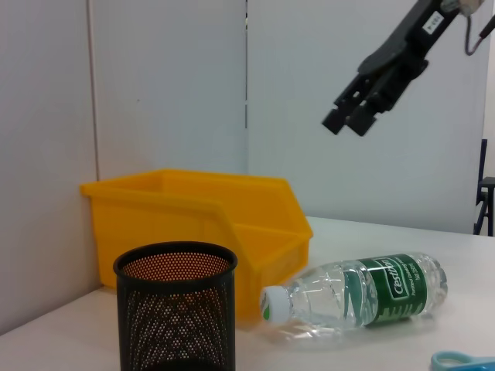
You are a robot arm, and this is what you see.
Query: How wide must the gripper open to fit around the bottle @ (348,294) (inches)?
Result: approximately 2.3 in
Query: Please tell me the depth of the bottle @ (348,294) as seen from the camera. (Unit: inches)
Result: approximately 16.6 in
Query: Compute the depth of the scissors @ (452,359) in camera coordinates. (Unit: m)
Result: approximately 0.384 m
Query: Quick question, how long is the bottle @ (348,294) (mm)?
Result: approximately 182 mm
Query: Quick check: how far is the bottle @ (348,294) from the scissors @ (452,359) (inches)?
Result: approximately 3.7 in
